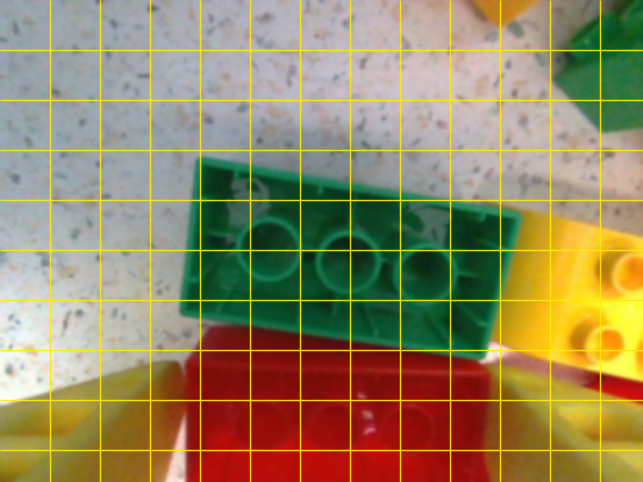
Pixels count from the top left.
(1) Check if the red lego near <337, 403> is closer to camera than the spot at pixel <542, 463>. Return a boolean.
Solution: false
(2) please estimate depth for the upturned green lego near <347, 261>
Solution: 0.089 meters
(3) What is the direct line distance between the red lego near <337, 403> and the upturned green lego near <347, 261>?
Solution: 0.031 meters
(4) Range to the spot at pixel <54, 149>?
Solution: 0.094 meters
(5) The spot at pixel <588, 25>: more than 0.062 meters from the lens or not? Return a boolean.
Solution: true
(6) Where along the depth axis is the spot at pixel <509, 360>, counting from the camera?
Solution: 0.107 meters
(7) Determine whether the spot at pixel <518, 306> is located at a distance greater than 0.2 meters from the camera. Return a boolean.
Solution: false
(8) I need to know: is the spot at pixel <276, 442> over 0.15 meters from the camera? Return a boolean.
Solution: false
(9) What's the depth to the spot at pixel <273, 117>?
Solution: 0.094 meters
